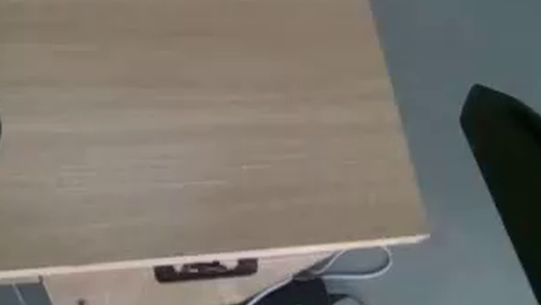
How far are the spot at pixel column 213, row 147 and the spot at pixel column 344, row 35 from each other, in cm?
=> 20.3 cm
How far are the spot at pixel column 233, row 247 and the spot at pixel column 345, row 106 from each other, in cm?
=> 19.3 cm
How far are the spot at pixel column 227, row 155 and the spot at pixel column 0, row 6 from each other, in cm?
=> 25.7 cm
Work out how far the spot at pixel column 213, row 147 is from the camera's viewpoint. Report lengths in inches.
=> 21.7 in
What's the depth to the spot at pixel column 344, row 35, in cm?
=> 64.9 cm
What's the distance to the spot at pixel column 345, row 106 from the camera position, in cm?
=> 61.6 cm
